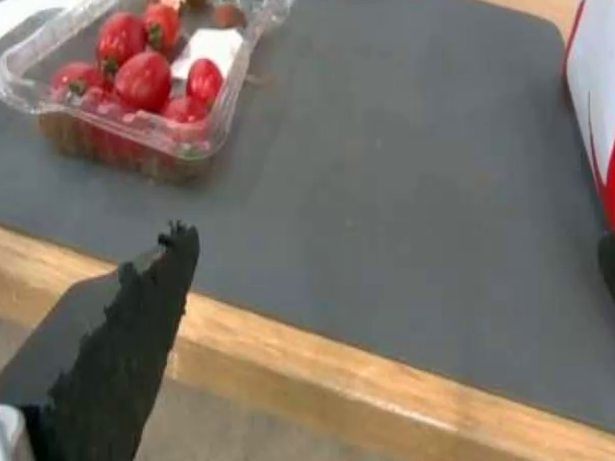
0.6 meters — is point (x=75, y=102) closer than that to the camera?
=> yes
Compute the depth of point (x=397, y=120) in camera coordinates. Roughly is fine.
=> ~0.32 meters
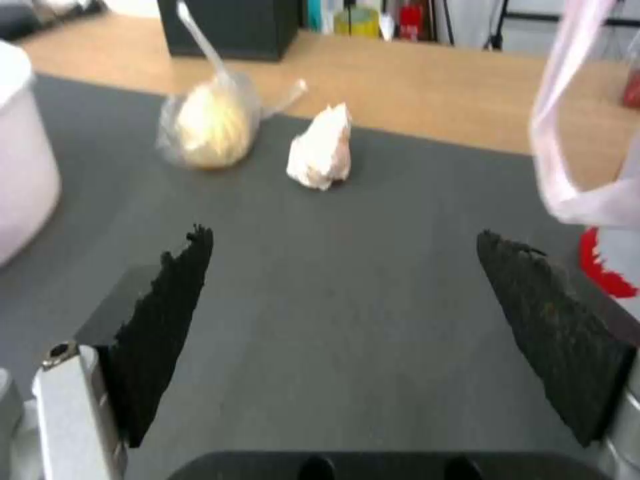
0.08 meters — is point (x=227, y=415) closer than that to the camera?
=> no
Compute the depth of point (x=79, y=154) in camera coordinates. Roughly is fine.
=> ~0.38 meters
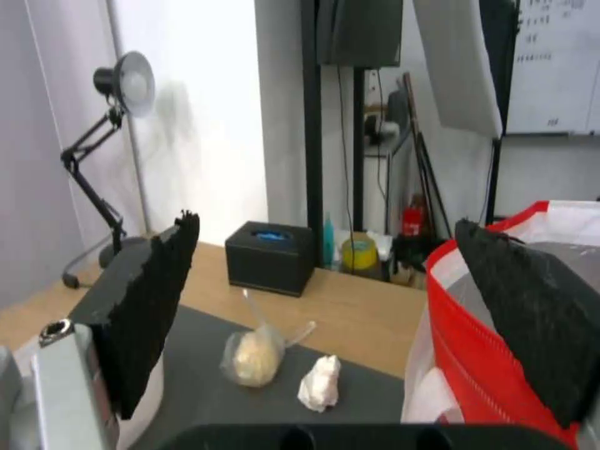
7 meters — is point (x=415, y=165) closer than that to the camera?
=> yes
Compute the depth of point (x=540, y=360) in camera coordinates. Roughly is fine.
=> ~0.08 meters
